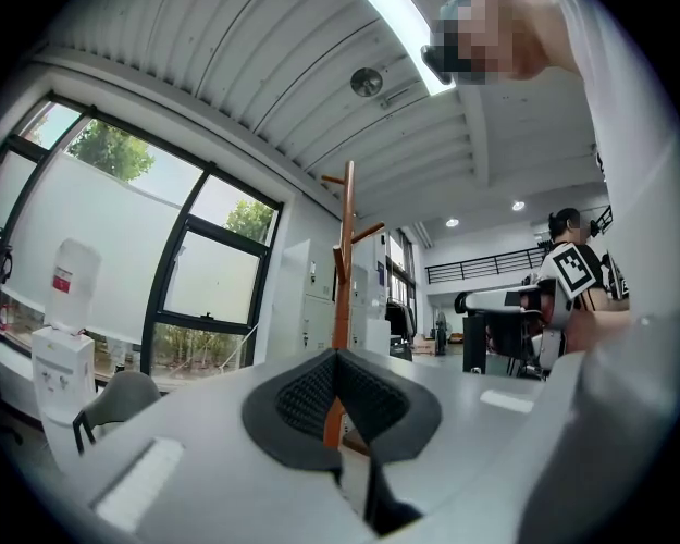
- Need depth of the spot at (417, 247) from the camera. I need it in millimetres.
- Close to 7493 mm.
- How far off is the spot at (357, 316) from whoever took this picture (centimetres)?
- I'd say 164.7 cm.
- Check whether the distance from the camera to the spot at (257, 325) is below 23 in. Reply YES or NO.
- NO
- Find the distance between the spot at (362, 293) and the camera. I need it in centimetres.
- I'd say 179.4 cm.
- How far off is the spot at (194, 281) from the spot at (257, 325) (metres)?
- Somewhere around 0.692 m.
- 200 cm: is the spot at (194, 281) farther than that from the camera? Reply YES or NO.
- NO
